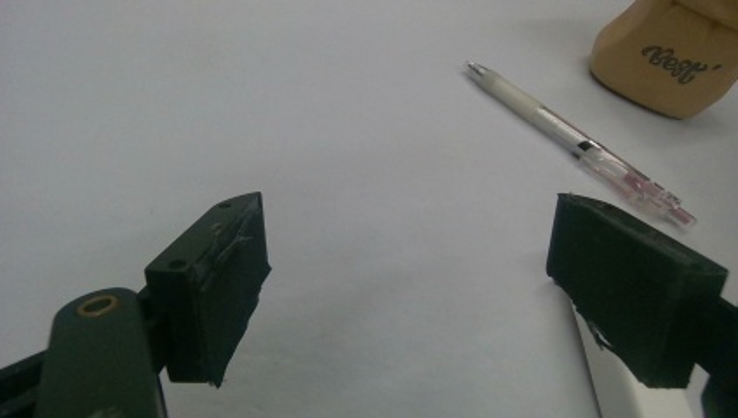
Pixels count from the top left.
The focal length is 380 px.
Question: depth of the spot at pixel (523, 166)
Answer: roughly 20.1cm

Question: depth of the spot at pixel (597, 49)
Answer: roughly 25.5cm

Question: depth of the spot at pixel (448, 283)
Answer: roughly 15.3cm

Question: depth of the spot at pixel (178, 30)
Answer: roughly 22.1cm

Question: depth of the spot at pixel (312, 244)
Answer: roughly 15.3cm

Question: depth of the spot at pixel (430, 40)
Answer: roughly 25.9cm

